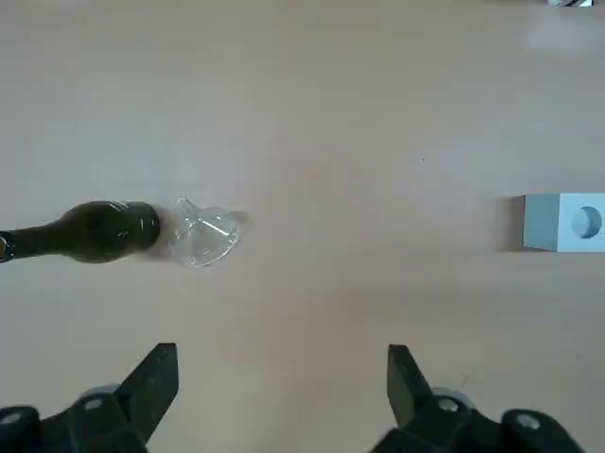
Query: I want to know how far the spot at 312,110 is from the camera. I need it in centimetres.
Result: 61
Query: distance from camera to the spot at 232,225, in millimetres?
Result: 616
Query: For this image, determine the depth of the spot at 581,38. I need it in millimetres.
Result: 614
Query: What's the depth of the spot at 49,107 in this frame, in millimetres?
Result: 596
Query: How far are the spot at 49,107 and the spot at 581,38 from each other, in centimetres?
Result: 89
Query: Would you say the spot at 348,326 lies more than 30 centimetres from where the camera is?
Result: yes
